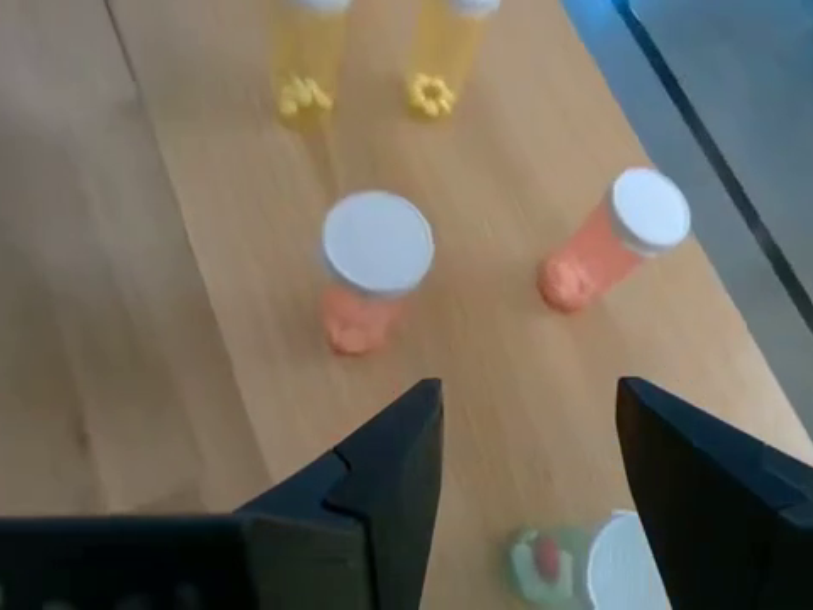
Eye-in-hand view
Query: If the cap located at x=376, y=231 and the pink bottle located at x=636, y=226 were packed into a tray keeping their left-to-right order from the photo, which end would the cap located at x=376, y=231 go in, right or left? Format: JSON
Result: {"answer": "left"}
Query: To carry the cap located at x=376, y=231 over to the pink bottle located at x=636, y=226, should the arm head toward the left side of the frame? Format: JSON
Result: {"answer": "no"}
